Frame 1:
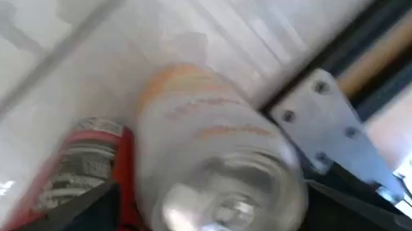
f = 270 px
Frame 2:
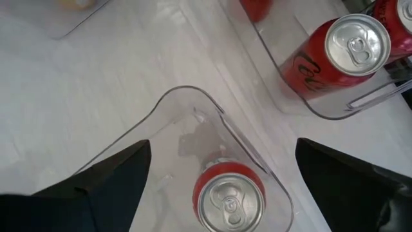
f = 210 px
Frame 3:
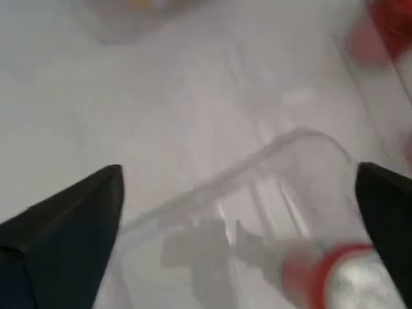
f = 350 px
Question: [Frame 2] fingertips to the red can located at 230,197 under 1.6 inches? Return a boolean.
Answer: False

